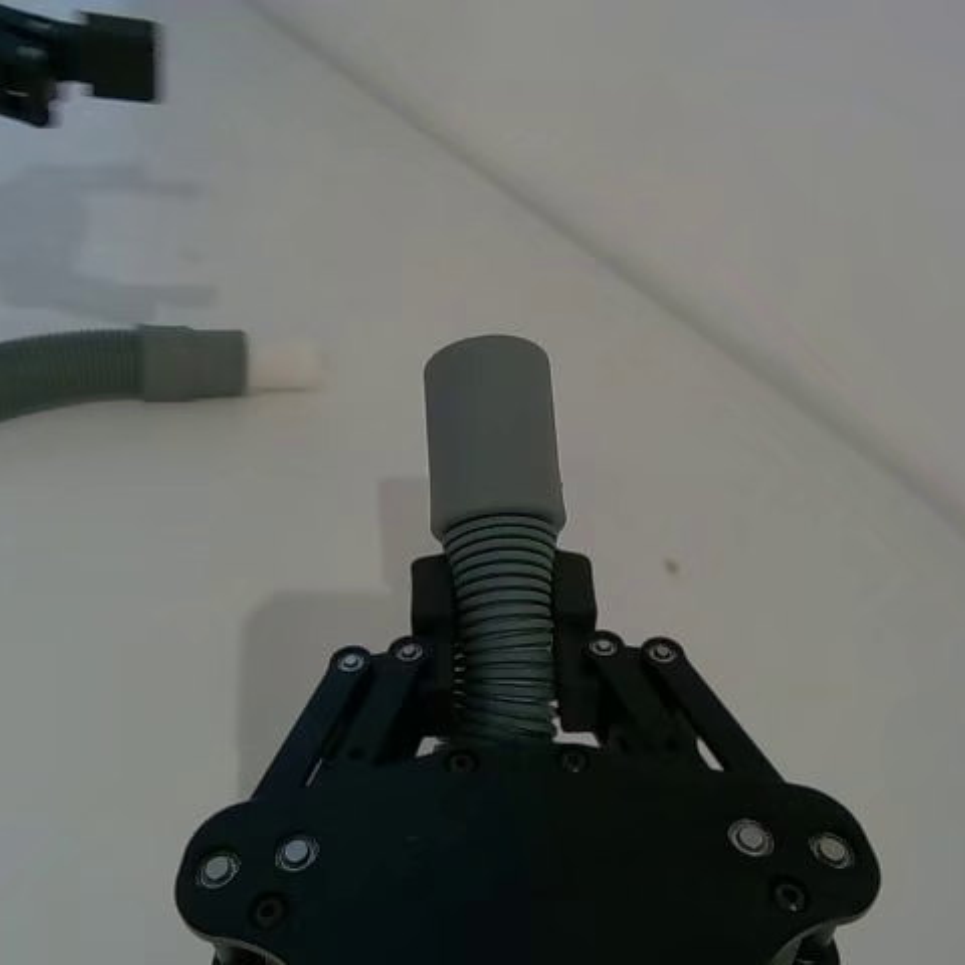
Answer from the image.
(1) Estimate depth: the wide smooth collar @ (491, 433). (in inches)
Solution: 6.6 inches
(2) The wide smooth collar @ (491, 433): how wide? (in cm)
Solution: 2.8 centimetres
